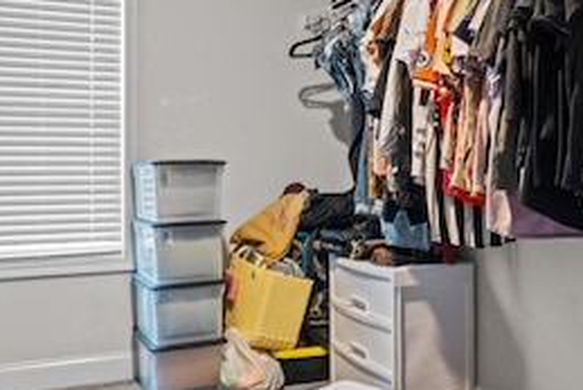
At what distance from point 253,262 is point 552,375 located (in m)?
1.46

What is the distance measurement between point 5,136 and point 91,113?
0.41m

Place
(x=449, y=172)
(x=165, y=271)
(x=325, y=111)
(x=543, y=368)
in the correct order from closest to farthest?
(x=449, y=172) → (x=543, y=368) → (x=165, y=271) → (x=325, y=111)

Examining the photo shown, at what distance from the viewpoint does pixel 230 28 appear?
3.57 m

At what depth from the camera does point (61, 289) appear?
3302 mm

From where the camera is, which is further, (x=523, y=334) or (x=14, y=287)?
(x=14, y=287)

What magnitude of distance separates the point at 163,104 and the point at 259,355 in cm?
133

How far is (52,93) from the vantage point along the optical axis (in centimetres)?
331

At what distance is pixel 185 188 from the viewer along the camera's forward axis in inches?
122

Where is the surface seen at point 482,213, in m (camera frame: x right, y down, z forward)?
(0.59, 0.05, 2.09)

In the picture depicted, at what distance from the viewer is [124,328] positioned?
340 centimetres

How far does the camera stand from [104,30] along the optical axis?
3377mm

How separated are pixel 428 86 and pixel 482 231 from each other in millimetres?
476

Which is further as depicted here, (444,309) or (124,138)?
(124,138)

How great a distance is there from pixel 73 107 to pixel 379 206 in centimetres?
165

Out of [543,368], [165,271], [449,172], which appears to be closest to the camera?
[449,172]

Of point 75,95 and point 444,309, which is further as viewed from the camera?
point 75,95

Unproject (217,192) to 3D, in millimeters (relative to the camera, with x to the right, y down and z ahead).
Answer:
(-341, -15, 3144)

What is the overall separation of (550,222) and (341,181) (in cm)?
211

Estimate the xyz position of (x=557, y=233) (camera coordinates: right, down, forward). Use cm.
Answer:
(71, 10, 180)

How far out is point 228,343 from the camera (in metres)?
3.18

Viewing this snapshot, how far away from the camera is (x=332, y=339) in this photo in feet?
10.2

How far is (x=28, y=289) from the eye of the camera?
3.25 meters
